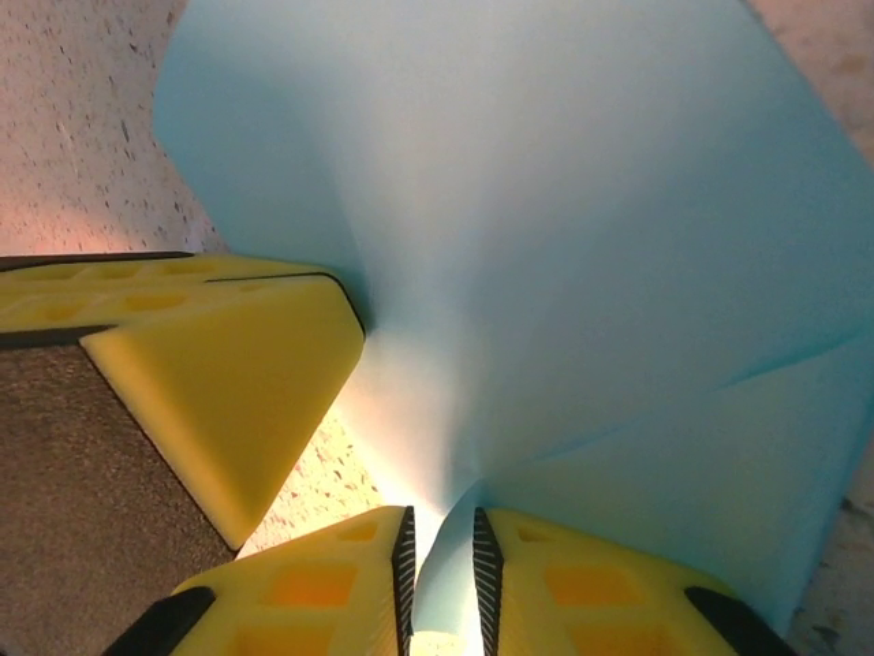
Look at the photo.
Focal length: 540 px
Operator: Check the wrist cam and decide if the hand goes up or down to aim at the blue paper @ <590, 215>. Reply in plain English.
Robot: Head up to aim at the blue paper @ <590, 215>.
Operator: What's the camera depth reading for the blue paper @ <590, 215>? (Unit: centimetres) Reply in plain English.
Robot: Looks like 6.1 centimetres.
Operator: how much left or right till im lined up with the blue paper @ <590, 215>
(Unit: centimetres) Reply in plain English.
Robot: 1.6 centimetres right, roughly.
